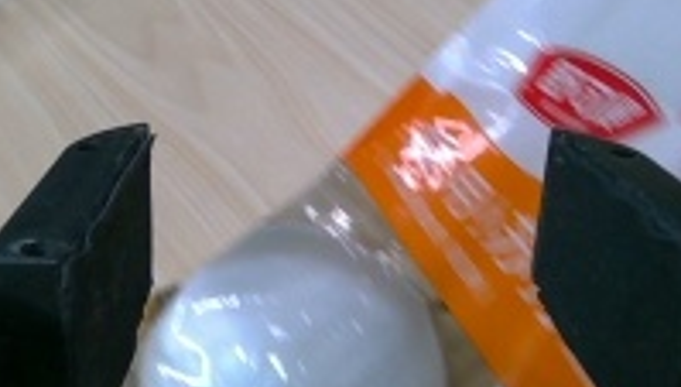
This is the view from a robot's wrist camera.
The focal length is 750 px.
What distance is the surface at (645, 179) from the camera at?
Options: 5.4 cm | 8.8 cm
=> 8.8 cm
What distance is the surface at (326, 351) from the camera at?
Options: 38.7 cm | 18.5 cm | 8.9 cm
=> 18.5 cm
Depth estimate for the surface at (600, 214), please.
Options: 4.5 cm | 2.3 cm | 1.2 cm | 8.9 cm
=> 8.9 cm
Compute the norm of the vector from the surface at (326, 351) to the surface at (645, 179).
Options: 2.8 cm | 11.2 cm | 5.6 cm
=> 11.2 cm
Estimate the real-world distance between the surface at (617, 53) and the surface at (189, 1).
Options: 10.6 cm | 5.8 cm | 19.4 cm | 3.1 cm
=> 19.4 cm
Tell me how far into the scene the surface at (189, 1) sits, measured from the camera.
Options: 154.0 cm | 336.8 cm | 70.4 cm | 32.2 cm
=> 32.2 cm
